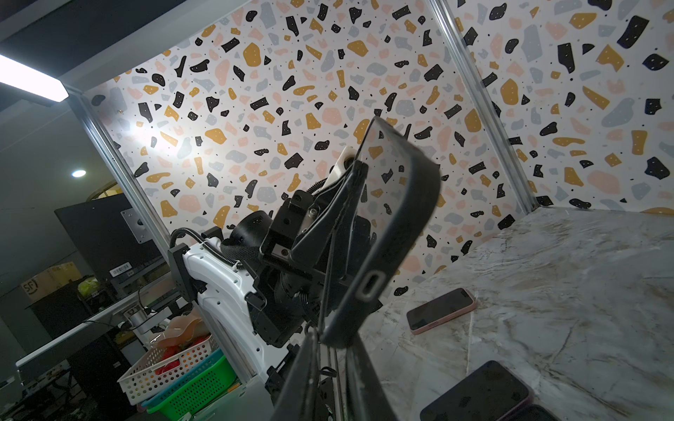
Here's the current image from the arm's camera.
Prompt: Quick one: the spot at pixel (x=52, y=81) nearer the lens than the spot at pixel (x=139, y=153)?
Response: yep

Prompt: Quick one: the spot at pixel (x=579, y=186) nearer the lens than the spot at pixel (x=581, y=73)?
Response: nope

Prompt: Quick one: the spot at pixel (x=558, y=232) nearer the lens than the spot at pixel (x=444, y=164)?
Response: yep

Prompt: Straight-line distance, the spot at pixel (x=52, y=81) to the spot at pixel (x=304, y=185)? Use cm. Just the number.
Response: 62.9

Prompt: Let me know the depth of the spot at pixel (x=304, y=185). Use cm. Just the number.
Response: 74.0

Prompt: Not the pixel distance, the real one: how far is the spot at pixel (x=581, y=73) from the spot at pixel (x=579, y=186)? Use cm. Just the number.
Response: 26.4

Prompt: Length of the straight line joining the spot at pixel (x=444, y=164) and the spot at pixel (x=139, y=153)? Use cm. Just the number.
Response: 92.8

